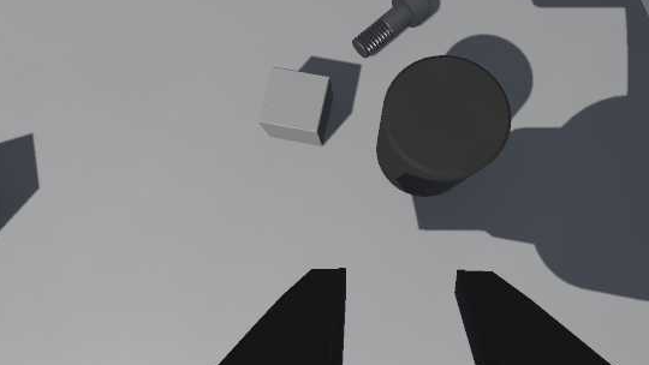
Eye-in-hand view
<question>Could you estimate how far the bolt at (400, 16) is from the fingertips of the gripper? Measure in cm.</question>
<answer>approx 11.1cm</answer>
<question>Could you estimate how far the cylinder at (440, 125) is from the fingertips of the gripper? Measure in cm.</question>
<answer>approx 4.5cm</answer>
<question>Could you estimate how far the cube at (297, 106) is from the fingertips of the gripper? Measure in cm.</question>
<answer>approx 7.6cm</answer>
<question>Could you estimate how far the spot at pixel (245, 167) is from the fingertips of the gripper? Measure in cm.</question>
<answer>approx 9.1cm</answer>
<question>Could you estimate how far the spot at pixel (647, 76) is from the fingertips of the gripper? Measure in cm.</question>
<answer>approx 14.9cm</answer>
